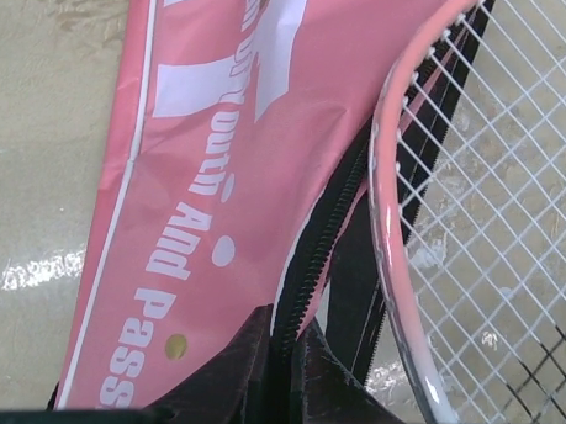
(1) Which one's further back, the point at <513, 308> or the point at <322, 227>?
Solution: point at <513, 308>
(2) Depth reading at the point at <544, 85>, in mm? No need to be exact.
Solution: 280
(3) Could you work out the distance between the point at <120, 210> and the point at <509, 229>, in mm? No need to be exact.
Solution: 204
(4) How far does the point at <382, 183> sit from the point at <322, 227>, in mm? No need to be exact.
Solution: 21
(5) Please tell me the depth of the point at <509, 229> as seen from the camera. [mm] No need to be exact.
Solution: 260
